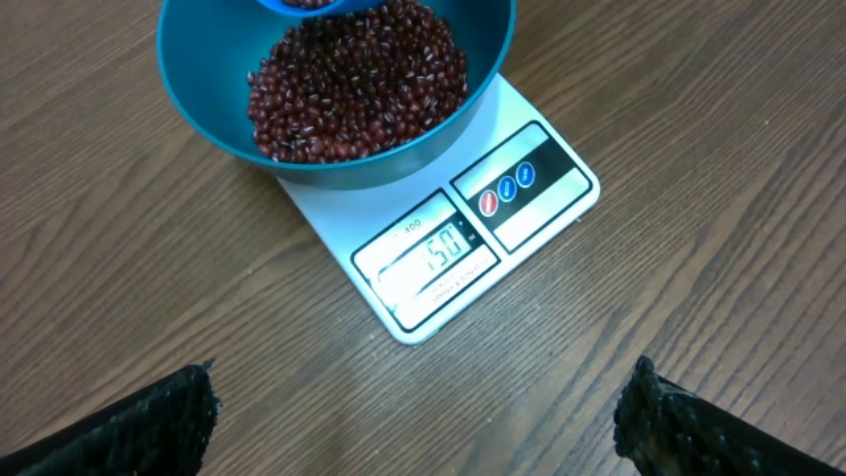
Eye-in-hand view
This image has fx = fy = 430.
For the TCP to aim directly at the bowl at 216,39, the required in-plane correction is 11.2 centimetres left and 6.8 centimetres up.
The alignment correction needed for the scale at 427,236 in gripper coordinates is 0.2 centimetres right and 3.5 centimetres down.
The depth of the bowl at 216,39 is 23.0 centimetres.
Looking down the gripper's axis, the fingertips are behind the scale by 15.2 centimetres.
